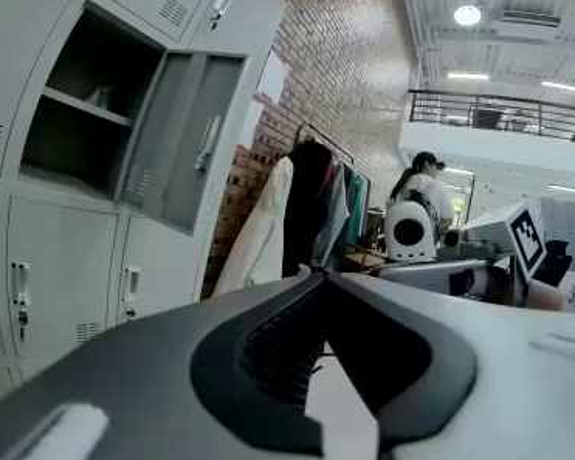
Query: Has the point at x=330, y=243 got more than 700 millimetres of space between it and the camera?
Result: Yes.
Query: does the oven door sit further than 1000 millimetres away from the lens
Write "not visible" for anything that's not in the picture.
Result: not visible
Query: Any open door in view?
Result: Yes.
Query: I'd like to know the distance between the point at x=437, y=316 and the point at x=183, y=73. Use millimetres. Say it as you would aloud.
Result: Six hundred sixty-two millimetres.
